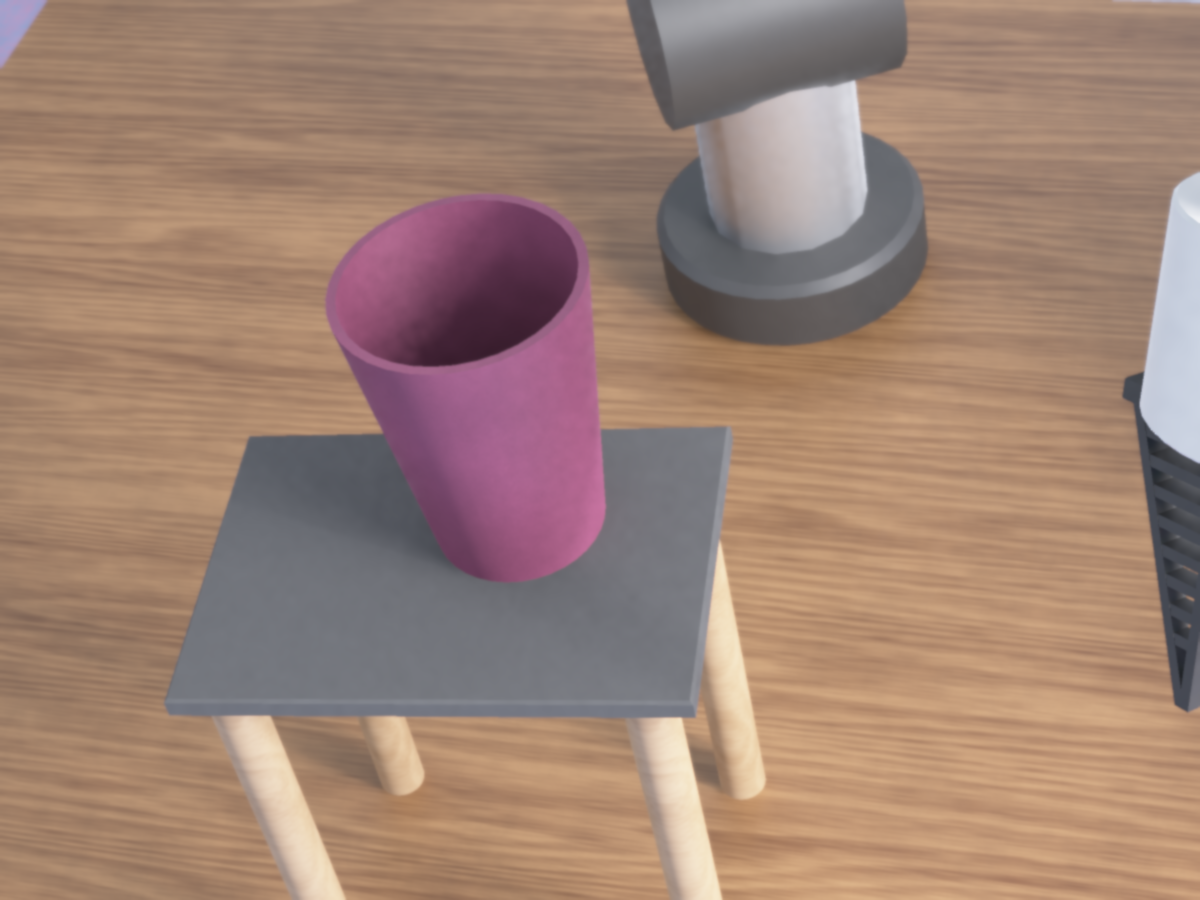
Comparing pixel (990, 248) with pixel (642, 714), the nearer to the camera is pixel (642, 714).
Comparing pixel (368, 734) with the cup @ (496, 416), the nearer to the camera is the cup @ (496, 416).
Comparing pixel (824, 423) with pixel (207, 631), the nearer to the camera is pixel (207, 631).
